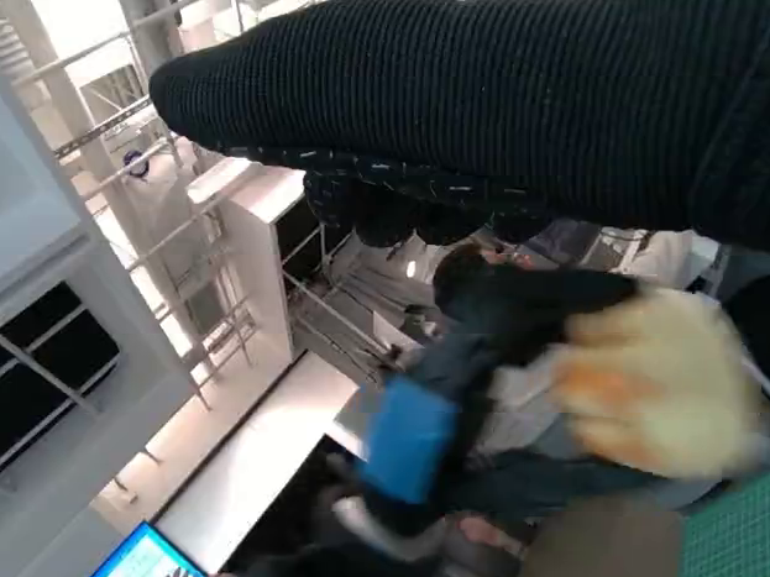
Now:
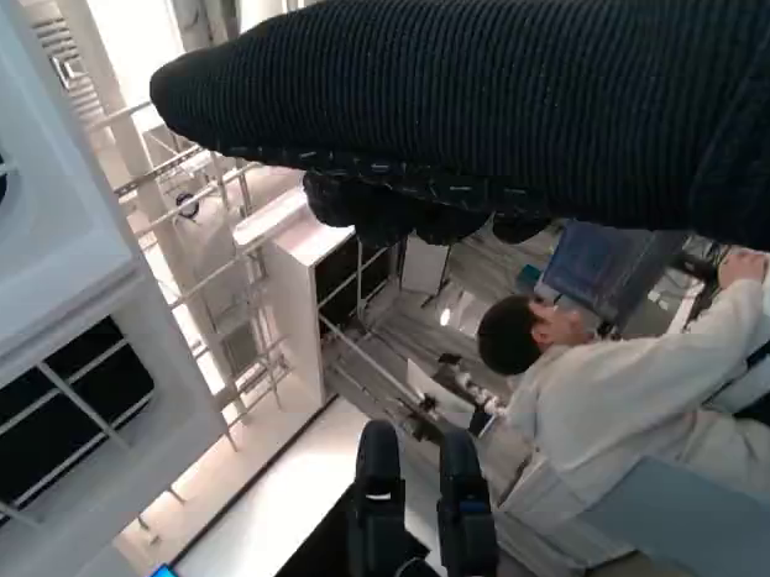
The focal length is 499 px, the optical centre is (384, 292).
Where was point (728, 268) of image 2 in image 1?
hidden
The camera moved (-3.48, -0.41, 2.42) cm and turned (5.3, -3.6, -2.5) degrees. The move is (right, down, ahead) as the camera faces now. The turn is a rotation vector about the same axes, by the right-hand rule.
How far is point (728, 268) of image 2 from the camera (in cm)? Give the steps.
Same point in image 1: hidden, so can't triangulate
Depth by eye ≈ 122.4 cm
